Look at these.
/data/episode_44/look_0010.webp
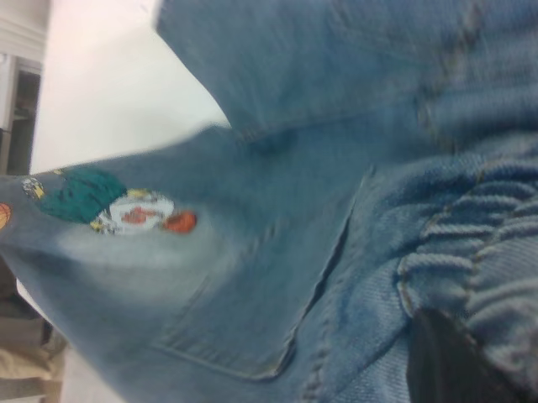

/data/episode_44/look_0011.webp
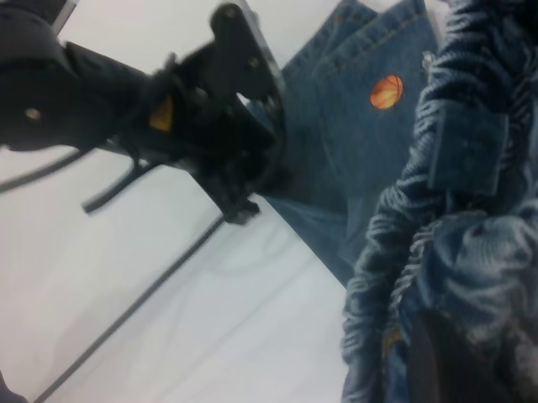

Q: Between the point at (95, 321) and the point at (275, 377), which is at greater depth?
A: The point at (95, 321)
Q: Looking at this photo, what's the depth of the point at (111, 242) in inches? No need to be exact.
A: 22 inches
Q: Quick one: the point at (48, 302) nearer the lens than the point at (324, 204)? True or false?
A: False
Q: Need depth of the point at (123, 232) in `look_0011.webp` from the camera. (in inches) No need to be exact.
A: 22 inches
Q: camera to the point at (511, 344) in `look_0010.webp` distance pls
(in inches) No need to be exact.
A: 4 inches
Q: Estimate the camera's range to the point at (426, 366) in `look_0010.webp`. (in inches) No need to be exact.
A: 4 inches
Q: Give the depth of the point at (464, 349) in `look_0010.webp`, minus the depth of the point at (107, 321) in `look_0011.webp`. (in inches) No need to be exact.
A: -17 inches
